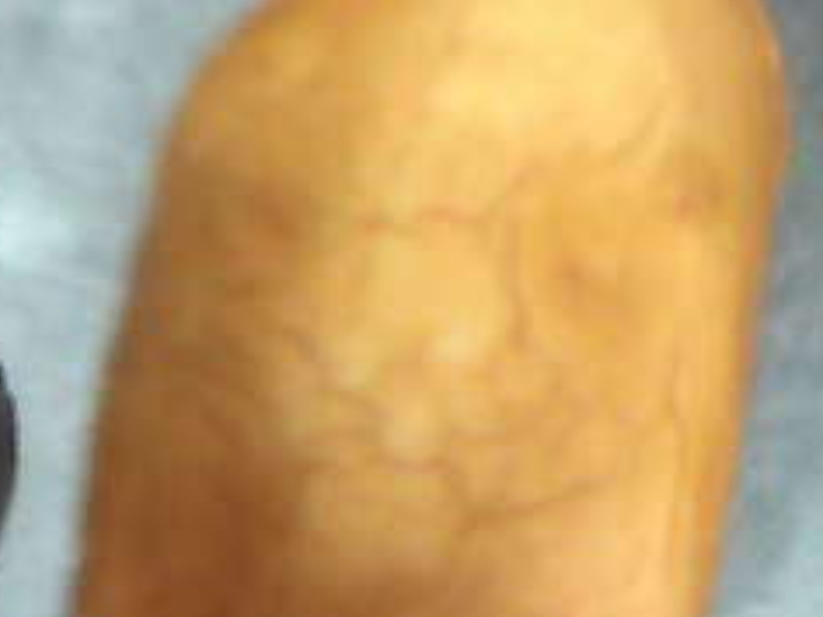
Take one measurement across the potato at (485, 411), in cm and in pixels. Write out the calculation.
True size ≈ 5.0 cm
Opposite edges: (112, 349), (738, 454)
Size in the image = √((738 − 112)² + (454 − 349)²) = 635 px
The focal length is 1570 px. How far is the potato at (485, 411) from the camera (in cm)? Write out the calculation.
Distance = focal length × true size / size in the image = 1570 × 5.0 / 635 = 12.4 cm
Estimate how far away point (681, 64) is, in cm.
12.3
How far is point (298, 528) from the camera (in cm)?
11.5
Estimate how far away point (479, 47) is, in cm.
12.0
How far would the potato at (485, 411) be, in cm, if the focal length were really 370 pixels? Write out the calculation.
Distance = focal length × true size / size in the image = 370 × 5.0 / 635 = 2.9 cm
